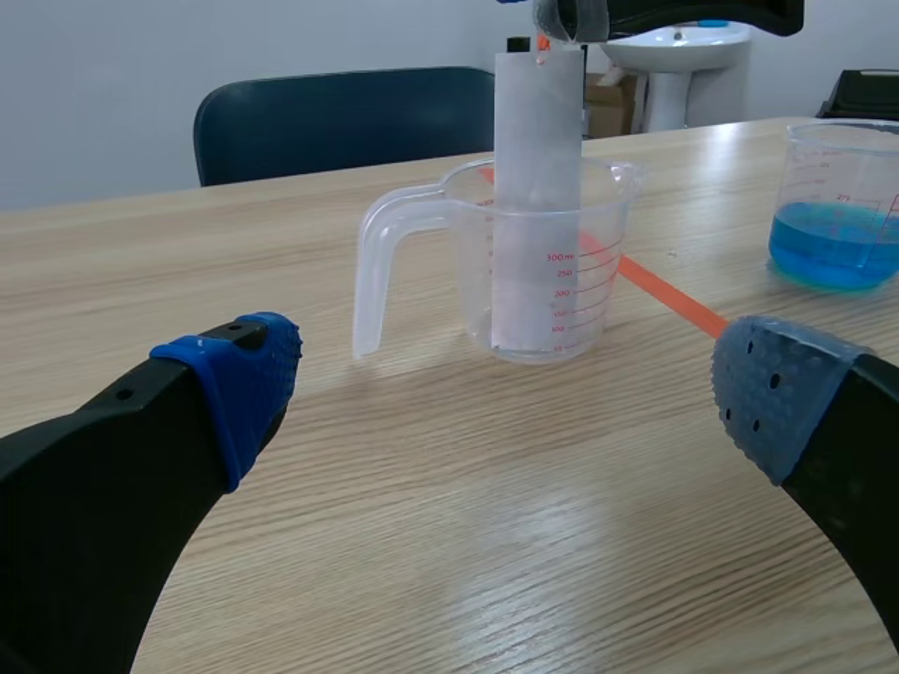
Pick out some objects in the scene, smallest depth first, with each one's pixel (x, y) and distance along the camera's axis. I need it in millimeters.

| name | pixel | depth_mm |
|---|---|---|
| clear plastic measuring cup | [535, 288] | 251 |
| clear plastic measuring cup | [836, 219] | 328 |
| blue liquid | [825, 245] | 337 |
| dark blue chair | [257, 129] | 699 |
| black plastic object | [521, 44] | 1798 |
| white pedestal sink | [670, 56] | 2119 |
| cardboard box | [611, 110] | 2415 |

